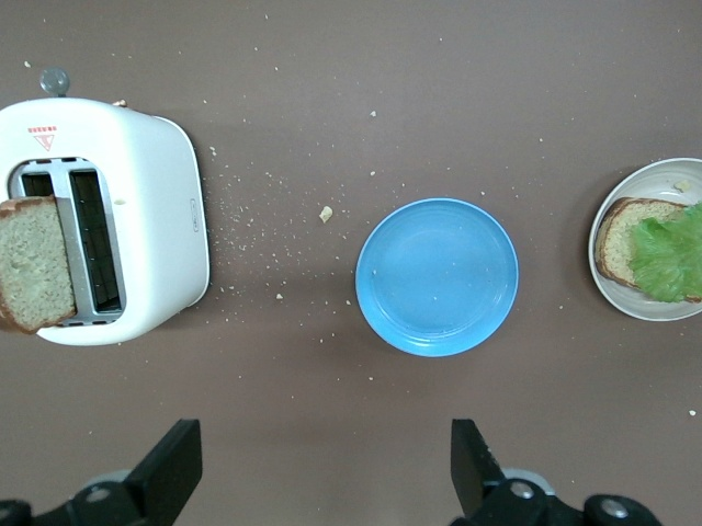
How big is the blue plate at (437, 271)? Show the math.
Real size ≈ 19.6 cm
Opposite edges: (355, 277), (517, 277)
Apparent size = 517 − 355 = 162 px
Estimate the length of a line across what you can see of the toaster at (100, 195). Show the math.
Real size ≈ 21.4 cm
Opposite edges: (89, 99), (118, 342)
Apparent size = √((118 − 89)² + (342 − 99)²) = 245 px
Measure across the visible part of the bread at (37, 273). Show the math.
Real size ≈ 11.0 cm
Opposite edges: (37, 197), (37, 330)
Apparent size = 330 − 197 = 133 px
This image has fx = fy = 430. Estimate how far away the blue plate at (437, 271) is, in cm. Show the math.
Distance = focal length × real size / apparent size = 430 × 19.6 / 162 = 52.0 cm
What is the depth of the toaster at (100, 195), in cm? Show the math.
Distance = focal length × real size / apparent size = 430 × 21.4 / 245 = 37.6 cm
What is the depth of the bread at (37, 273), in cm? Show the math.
Distance = focal length × real size / apparent size = 430 × 11.0 / 133 = 35.6 cm
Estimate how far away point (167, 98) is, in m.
0.499
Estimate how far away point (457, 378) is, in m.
0.565
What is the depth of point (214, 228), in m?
0.529
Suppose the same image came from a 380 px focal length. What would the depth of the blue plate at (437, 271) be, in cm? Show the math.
Distance = focal length × real size / apparent size = 380 × 19.6 / 162 = 46.0 cm
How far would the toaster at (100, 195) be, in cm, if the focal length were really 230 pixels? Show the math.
Distance = focal length × real size / apparent size = 230 × 21.4 / 245 = 20.1 cm
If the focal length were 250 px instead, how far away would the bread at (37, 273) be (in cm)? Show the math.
Distance = focal length × real size / apparent size = 250 × 11.0 / 133 = 20.7 cm
